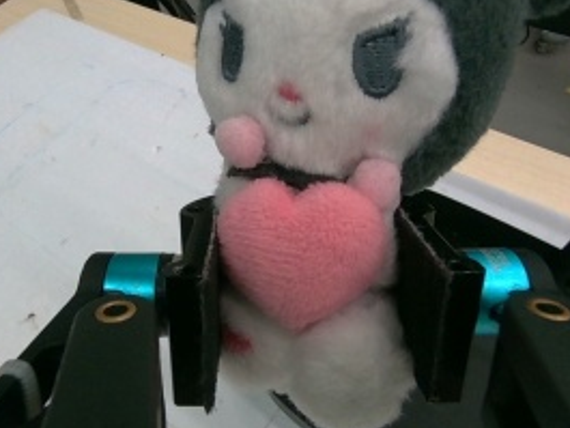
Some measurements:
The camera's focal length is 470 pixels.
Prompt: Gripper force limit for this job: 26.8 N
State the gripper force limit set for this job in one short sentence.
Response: The gripper force limit is 26.8 N.

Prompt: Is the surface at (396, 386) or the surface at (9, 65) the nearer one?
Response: the surface at (396, 386)

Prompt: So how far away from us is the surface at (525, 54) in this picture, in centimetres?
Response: about 137.0 cm

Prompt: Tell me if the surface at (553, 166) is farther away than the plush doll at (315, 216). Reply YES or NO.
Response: YES

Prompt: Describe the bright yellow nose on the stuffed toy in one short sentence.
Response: The toy's nose is pinkish red, not yellow.

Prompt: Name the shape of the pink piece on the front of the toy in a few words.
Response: a heart shape

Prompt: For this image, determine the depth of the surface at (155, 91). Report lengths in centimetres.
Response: about 40.9 cm

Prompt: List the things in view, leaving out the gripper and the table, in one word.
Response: plushie

